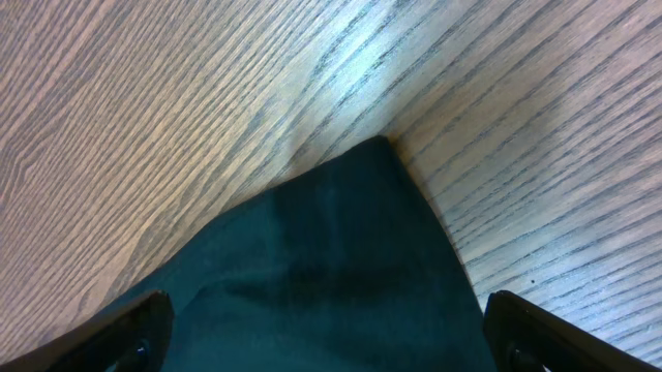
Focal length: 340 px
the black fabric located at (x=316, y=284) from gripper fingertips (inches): 3.6
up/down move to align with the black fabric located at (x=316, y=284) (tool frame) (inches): down 2.2
